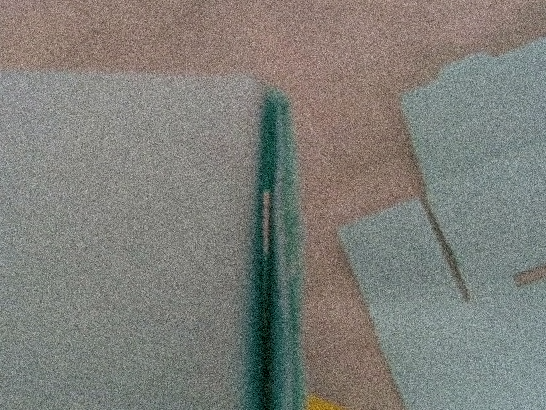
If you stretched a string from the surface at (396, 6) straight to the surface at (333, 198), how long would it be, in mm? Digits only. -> 92
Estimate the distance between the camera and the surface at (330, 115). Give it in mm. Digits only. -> 227
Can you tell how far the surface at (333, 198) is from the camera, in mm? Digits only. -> 218
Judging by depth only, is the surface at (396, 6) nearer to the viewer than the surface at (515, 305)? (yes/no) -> no
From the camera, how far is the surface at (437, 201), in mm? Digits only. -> 210
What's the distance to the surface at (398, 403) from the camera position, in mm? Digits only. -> 195
